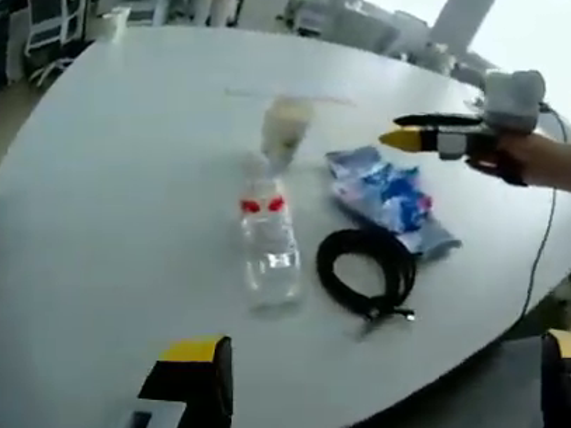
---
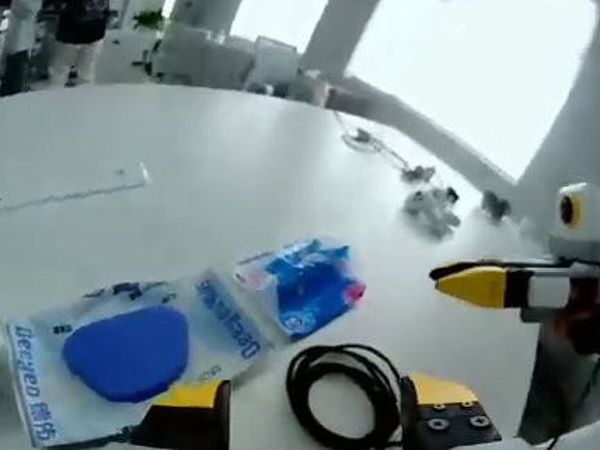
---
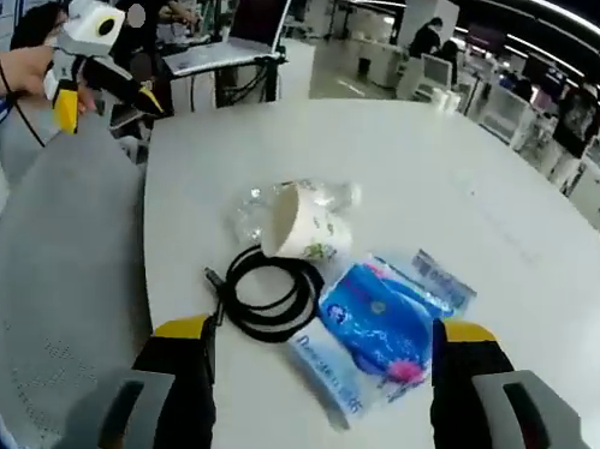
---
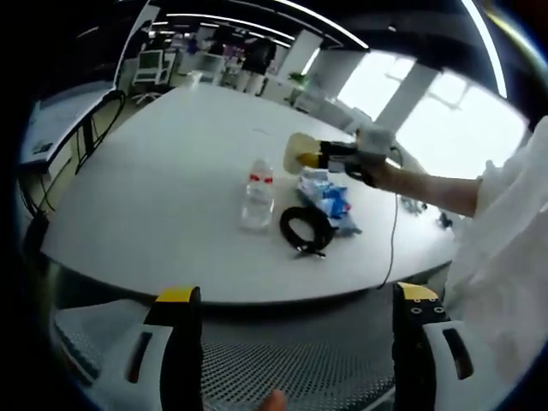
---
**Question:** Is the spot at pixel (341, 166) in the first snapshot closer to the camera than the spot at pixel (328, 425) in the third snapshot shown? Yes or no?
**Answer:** no

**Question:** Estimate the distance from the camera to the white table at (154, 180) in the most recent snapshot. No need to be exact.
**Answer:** 0.27 m

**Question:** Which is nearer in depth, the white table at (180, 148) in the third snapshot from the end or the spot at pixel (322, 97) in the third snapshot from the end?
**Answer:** the white table at (180, 148) in the third snapshot from the end

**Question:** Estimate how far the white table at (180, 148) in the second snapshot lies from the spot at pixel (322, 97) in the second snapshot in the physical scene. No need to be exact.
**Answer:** 1.70 m

